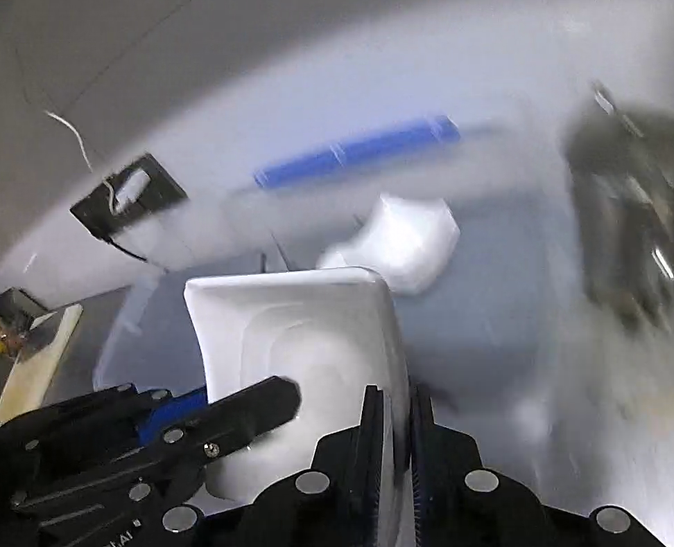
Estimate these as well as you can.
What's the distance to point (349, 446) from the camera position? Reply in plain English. In camera coordinates, point (349, 446) has a depth of 8.9 centimetres.
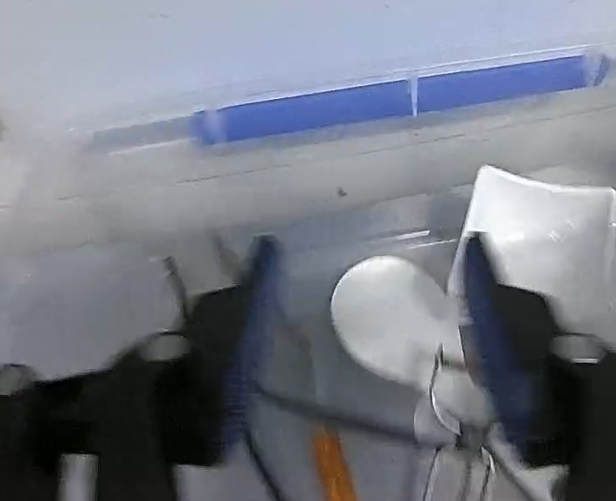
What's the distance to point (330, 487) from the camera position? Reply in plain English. In camera coordinates, point (330, 487) has a depth of 28.2 centimetres.
